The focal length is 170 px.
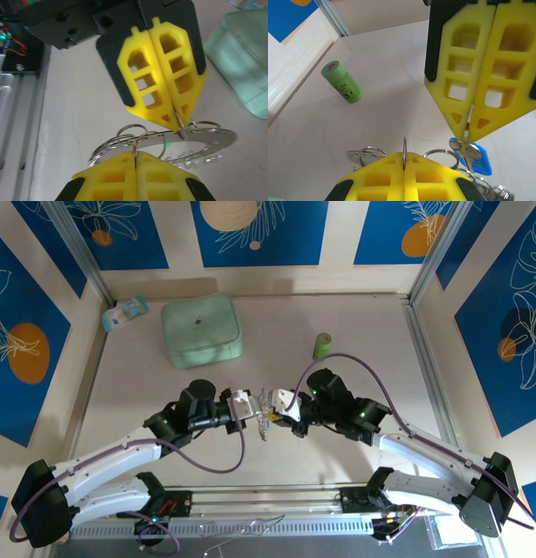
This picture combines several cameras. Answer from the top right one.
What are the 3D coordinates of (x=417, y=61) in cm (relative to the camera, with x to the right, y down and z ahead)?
(4.3, -10.9, 45.5)

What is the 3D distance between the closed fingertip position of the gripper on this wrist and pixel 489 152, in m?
0.216

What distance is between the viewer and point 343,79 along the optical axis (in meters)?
0.381

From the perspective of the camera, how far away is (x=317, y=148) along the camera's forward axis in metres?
0.381

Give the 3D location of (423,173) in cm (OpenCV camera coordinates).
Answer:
(0.9, 3.2, 7.2)

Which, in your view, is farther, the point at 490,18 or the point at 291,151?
the point at 291,151

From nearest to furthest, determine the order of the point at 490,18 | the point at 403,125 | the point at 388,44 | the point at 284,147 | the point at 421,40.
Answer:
the point at 490,18
the point at 403,125
the point at 284,147
the point at 421,40
the point at 388,44

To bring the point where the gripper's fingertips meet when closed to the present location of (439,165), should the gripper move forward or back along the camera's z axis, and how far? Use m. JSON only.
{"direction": "back", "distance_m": 0.019}

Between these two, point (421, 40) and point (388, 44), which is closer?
point (421, 40)

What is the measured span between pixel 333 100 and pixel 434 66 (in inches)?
17.90

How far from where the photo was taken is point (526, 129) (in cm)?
25.7

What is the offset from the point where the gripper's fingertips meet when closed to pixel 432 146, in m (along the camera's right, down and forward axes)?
(0.053, 0.047, 0.199)

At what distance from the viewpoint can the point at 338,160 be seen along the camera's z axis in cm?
34.2

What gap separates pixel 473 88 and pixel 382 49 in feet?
1.701

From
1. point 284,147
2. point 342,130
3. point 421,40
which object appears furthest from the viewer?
point 421,40

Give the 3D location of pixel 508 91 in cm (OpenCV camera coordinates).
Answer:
(4.6, -0.4, 7.1)

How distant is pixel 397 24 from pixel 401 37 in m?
0.190

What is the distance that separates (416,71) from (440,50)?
35.9cm

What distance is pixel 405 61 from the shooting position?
47.5cm

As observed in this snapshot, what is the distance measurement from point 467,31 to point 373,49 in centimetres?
54.4

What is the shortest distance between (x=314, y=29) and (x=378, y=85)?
0.464 m

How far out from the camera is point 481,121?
7.8 centimetres

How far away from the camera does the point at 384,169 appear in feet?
0.237

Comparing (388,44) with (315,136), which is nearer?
(315,136)

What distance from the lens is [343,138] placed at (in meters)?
0.374

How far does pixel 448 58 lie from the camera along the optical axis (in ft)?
0.243

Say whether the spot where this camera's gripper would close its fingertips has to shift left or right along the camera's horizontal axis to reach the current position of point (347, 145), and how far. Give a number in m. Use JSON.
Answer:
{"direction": "left", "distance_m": 0.121}
